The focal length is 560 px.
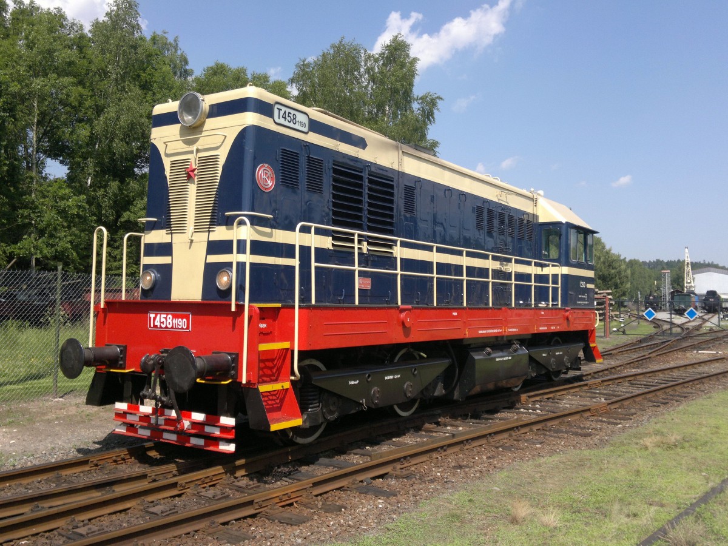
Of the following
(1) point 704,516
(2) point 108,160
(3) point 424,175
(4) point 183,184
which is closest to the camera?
(1) point 704,516

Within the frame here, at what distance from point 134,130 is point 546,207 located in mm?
20045

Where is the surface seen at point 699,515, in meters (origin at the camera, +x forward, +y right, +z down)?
(4.74, 2.84, 2.05)

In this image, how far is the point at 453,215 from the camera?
999 cm

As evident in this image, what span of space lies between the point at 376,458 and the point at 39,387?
6.93 meters

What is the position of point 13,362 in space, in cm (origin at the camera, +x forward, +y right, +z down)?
(1111, -696, 178)

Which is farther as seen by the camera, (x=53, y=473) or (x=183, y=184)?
(x=183, y=184)

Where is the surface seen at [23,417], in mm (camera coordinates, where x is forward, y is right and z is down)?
(8305, -5049, 2148)

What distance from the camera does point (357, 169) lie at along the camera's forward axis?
7871 millimetres

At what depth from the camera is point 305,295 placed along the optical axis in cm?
679

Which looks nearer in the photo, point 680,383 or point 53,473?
point 53,473

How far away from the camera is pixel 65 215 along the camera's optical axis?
68.5ft

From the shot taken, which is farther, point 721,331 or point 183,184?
point 721,331

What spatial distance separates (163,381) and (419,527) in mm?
3219

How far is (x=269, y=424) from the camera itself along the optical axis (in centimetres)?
538

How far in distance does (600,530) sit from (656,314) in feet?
136

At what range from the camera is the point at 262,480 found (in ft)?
19.2

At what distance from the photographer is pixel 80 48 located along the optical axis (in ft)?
97.5

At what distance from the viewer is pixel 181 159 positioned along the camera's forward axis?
22.7ft

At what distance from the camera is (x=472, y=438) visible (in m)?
7.61

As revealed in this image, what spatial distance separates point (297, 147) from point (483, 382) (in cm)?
484

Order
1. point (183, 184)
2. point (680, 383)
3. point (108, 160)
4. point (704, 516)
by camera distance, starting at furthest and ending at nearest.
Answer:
point (108, 160), point (680, 383), point (183, 184), point (704, 516)

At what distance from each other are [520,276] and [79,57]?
2632 cm
